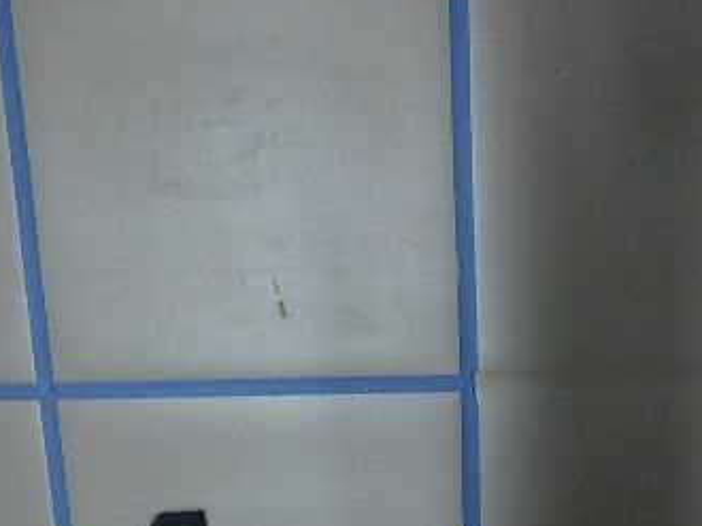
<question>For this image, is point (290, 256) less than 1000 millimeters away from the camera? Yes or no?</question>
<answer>Yes.</answer>
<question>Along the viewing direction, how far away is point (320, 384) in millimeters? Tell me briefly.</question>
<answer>It's about 545 millimeters away.</answer>
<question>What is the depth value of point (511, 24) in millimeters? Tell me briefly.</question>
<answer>487 millimeters from the camera.</answer>
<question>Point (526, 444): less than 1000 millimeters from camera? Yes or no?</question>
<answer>Yes.</answer>
